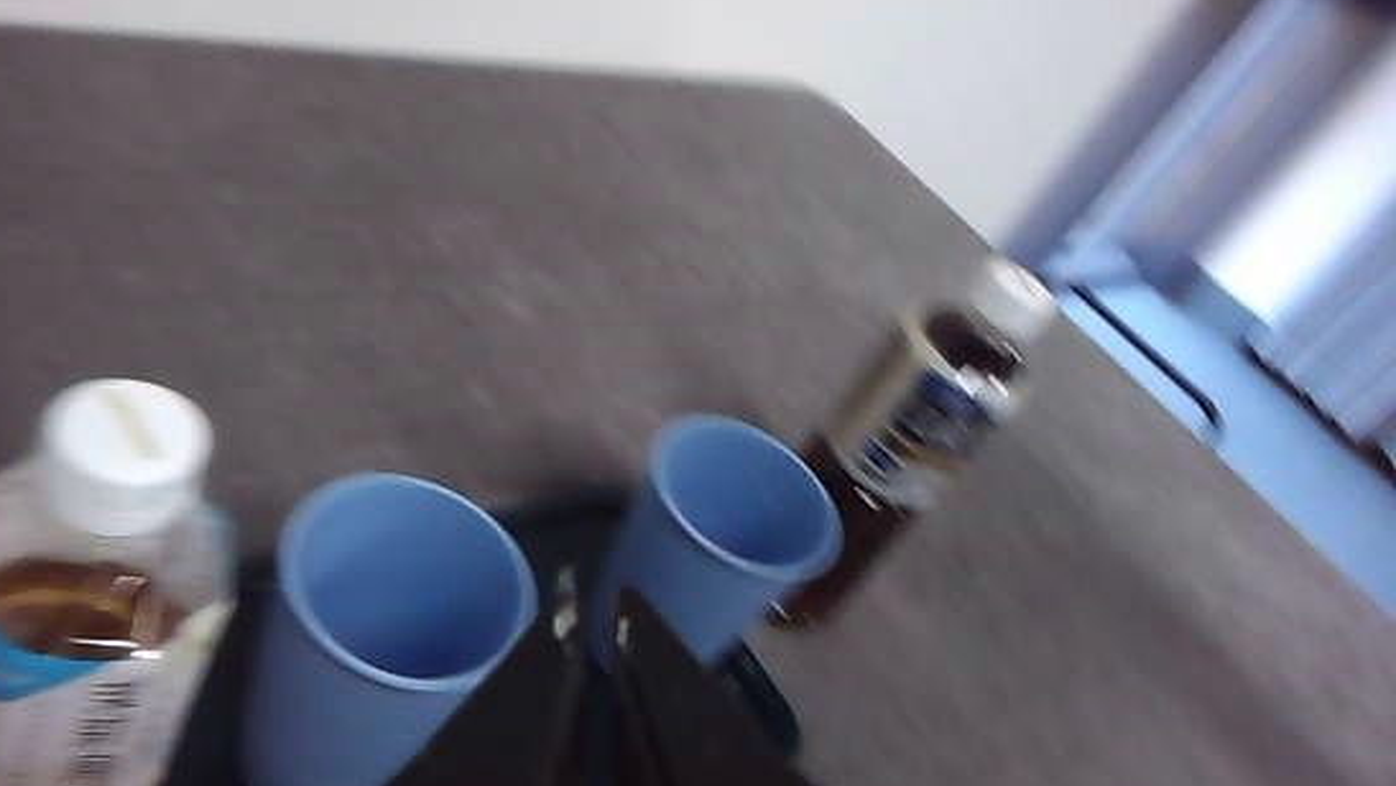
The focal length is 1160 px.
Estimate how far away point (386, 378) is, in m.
0.614
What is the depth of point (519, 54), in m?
0.958
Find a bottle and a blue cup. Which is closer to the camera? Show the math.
Bottle: pixel (82, 565), depth ≈ 24.9 cm
Blue cup: pixel (407, 590), depth ≈ 42.4 cm
Compare the depths: 24.9 < 42.4
Answer: bottle
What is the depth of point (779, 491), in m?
0.511
